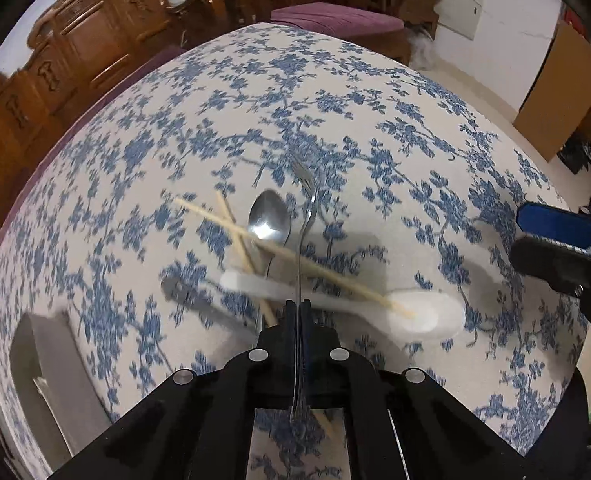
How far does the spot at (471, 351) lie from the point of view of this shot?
Roughly 4.8 in from the viewpoint.
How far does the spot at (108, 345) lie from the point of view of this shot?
Roughly 5.7 in from the viewpoint.
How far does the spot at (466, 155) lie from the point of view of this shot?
Roughly 7.3 in from the viewpoint.
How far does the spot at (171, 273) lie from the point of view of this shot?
Roughly 6.5 in from the viewpoint.
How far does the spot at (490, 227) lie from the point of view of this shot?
Roughly 6.1 in from the viewpoint.
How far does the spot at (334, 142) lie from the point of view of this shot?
Roughly 7.8 in from the viewpoint.
